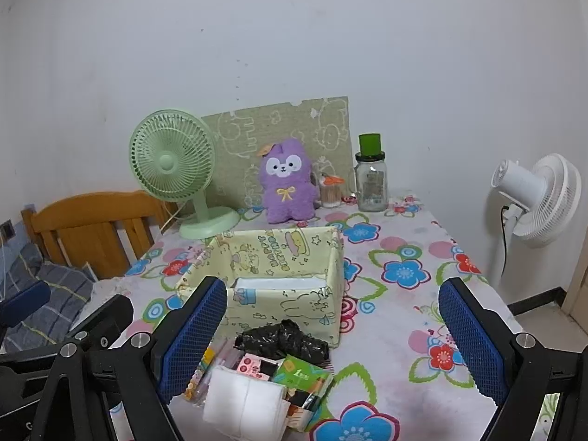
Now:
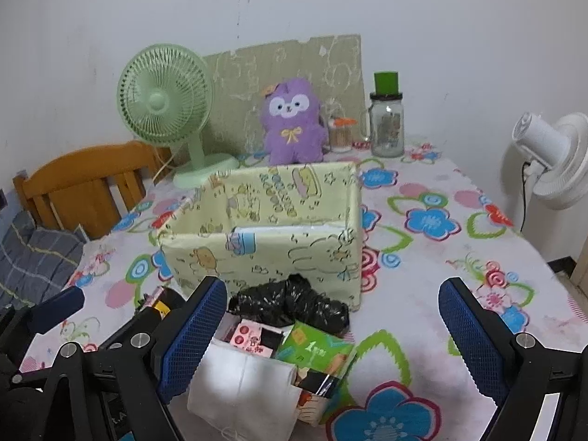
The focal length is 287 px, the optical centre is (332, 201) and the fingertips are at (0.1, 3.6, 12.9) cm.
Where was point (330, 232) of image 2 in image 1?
[313, 287]
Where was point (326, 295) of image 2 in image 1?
[311, 335]
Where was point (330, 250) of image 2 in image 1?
[312, 302]
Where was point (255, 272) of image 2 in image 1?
[256, 317]
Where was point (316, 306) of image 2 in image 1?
[302, 343]
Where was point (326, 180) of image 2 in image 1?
[313, 241]
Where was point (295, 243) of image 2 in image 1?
[286, 297]
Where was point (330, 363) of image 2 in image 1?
[312, 385]
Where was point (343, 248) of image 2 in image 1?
[322, 301]
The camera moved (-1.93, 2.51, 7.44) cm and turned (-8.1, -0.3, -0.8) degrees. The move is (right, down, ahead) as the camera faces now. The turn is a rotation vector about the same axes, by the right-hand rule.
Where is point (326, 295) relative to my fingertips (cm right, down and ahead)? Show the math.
Match in image 1: (311, 335)
Lens distortion: too large to triangulate
Estimated depth ~ 25.7 cm
Right of the camera ~ -0.5 cm
Down from the camera ~ 8.7 cm
From the fingertips = (right, down, depth) - fingertips = (-0.5, 8.7, 25.7) - (0.1, 3.6, 12.9) = (-0.6, 5.1, 12.8) cm
Between the fingers? no
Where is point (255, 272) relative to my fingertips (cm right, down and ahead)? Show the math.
Match in image 1: (256, 317)
Lens distortion: too large to triangulate
Estimated depth ~ 24.6 cm
Right of the camera ~ -7.0 cm
Down from the camera ~ 6.4 cm
From the fingertips = (right, down, depth) - fingertips = (-7.0, 6.4, 24.6) - (0.1, 3.6, 12.9) = (-7.1, 2.8, 11.7) cm
Between the fingers? no
